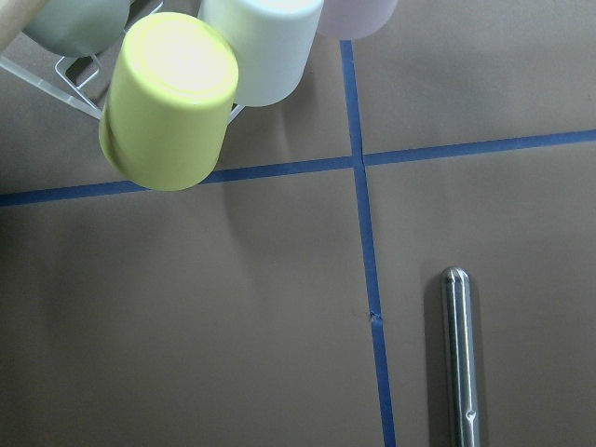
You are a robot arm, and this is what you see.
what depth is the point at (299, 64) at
10.0 in.

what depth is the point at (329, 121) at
14.3 in.

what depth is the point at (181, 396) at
14.3 in.

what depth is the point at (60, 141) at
14.0 in.

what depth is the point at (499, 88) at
14.5 in.

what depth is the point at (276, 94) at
10.6 in.

